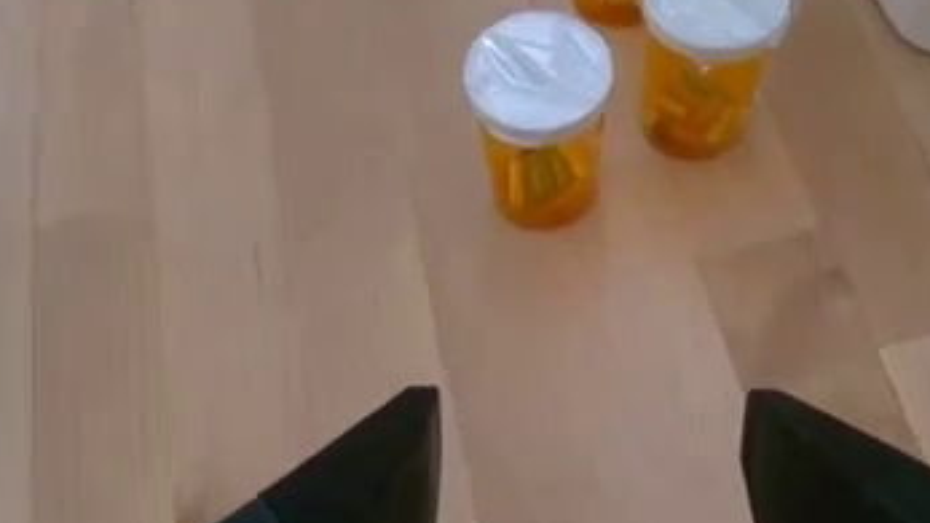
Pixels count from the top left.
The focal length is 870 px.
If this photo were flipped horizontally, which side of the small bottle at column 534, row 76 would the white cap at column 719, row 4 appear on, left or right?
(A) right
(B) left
B
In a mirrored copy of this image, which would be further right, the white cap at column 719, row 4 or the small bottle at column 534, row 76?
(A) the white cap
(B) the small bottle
B
